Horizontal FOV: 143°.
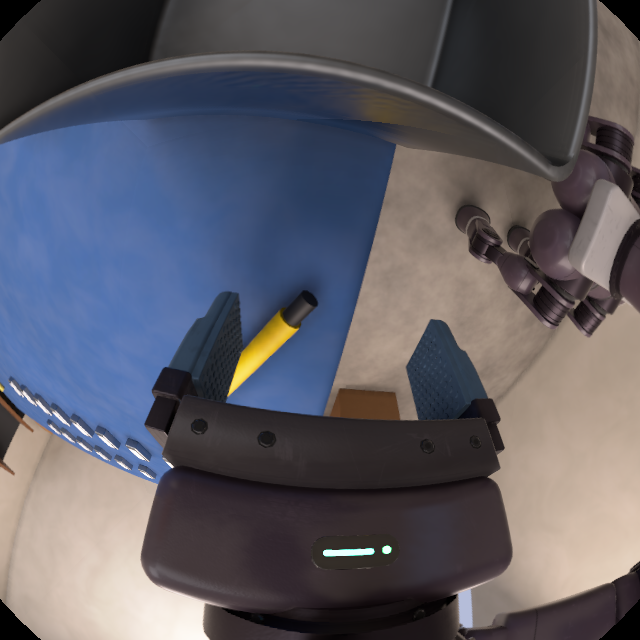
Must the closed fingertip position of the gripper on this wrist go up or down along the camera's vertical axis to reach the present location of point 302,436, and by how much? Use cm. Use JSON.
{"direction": "down", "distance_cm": 2.2}

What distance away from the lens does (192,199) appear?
111 millimetres

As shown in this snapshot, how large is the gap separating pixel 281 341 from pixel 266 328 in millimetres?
12

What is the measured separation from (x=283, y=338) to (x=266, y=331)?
1.1 cm

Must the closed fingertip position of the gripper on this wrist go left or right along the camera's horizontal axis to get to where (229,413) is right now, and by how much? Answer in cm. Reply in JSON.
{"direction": "left", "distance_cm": 3.0}

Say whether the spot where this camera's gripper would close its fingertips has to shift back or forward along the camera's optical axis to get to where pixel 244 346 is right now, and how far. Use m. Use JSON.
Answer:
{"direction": "forward", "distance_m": 0.046}

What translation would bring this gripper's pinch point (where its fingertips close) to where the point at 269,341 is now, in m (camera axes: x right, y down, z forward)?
(-0.037, 0.005, 0.020)

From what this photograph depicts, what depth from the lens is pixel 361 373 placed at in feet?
4.431

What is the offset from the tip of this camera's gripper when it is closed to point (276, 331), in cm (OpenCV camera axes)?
(-3.2, -0.1, 1.6)

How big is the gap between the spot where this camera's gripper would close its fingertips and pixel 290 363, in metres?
0.067

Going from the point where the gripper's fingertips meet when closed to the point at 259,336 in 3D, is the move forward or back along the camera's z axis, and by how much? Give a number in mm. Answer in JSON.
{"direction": "forward", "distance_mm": 24}

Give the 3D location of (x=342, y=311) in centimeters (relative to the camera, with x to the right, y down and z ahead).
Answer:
(1.4, -0.5, 15.6)

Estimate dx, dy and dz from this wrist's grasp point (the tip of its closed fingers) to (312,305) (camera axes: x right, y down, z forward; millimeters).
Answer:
(-11, -15, 6)

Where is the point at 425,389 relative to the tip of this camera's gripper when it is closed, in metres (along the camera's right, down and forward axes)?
(0.045, 0.027, -0.016)

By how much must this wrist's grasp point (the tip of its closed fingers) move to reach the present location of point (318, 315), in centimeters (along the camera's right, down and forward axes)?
(-0.7, -1.0, 2.7)

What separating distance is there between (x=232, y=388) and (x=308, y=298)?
0.330ft

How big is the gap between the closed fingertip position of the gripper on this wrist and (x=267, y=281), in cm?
4.8

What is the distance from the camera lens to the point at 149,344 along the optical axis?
181 millimetres

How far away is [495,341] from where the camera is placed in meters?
1.189

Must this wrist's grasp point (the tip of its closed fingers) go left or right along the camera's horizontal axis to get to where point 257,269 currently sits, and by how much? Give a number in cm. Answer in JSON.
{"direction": "left", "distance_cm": 4.1}
